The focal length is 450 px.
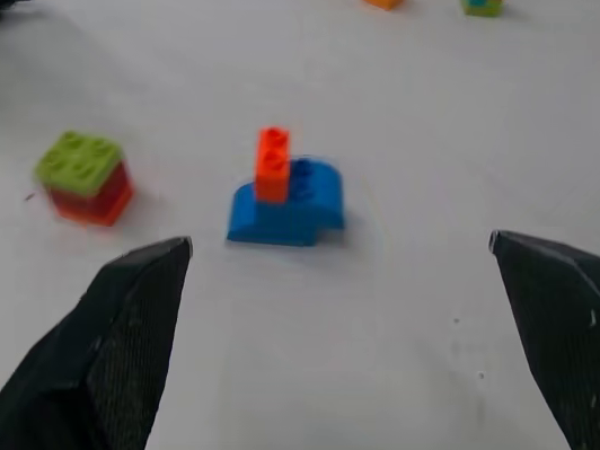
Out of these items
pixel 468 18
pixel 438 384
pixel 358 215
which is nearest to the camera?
pixel 438 384

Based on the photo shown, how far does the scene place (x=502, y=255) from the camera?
0.328ft

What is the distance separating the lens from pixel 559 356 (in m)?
0.077

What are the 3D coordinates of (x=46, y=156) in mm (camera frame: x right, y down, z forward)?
(-123, -33, 213)

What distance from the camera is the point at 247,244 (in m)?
0.239

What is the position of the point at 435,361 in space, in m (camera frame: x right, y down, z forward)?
(0.062, 0.062, 0.203)

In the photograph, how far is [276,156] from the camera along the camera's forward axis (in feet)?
0.688

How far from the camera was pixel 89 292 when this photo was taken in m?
0.070

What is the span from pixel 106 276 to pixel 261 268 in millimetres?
159

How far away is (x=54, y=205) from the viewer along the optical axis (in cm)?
23.1

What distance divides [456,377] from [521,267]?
0.123m

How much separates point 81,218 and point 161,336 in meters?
0.177

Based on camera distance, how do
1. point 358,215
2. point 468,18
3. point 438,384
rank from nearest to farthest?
point 438,384
point 358,215
point 468,18

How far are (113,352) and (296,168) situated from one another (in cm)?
17.4

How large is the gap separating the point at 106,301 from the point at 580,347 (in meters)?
0.075

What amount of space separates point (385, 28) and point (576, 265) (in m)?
0.371

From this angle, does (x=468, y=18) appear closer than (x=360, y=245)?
No

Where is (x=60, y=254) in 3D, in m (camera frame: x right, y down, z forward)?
(-0.122, 0.015, 0.226)

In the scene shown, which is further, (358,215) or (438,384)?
(358,215)

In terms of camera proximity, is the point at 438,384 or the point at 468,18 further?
the point at 468,18

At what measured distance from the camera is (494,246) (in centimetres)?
10.4

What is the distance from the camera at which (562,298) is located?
0.250 ft

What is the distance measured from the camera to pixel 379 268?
23.8 centimetres
